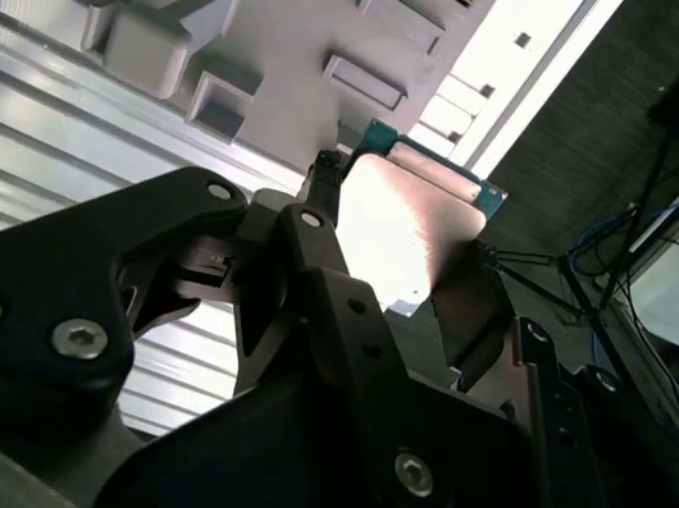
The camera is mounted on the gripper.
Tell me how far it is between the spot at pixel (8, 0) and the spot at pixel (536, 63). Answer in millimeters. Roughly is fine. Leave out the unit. 351
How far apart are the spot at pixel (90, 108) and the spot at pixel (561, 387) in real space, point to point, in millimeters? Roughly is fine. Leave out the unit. 382
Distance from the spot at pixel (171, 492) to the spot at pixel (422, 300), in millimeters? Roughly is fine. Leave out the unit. 112
